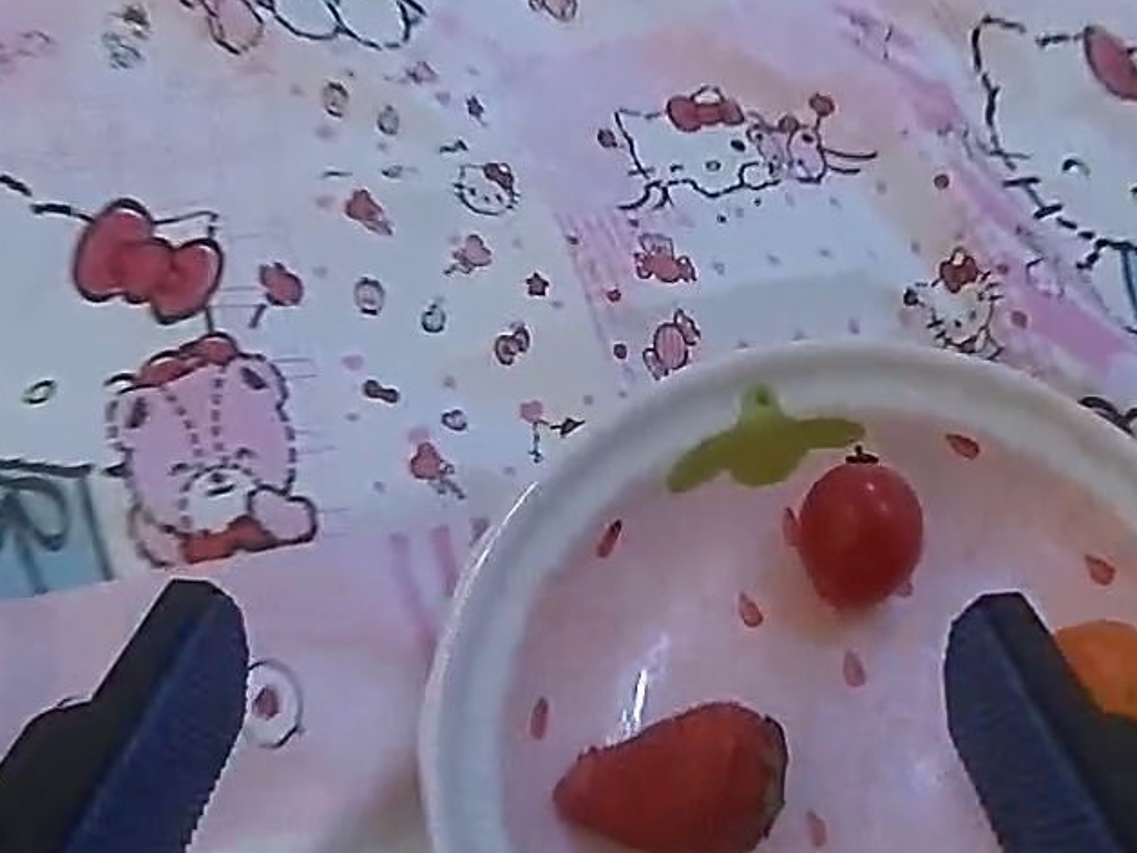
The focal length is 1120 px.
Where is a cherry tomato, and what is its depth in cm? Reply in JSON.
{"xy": [860, 526], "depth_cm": 24.5}
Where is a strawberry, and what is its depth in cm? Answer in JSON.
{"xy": [690, 788], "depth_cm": 20.5}
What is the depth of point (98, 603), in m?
0.220
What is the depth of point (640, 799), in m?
0.208
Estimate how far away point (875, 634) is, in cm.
25.3
